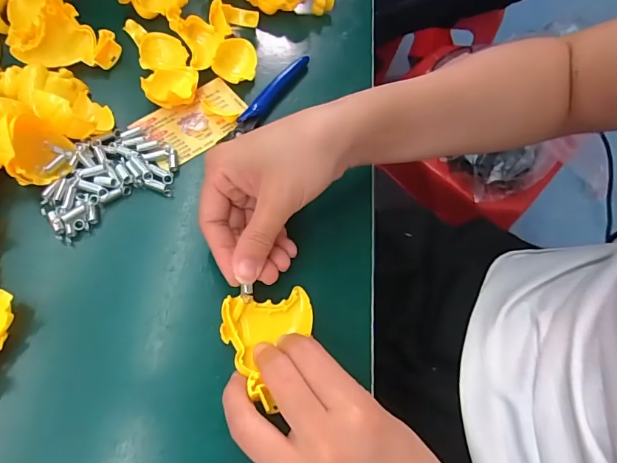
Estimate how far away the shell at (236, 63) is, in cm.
35.1
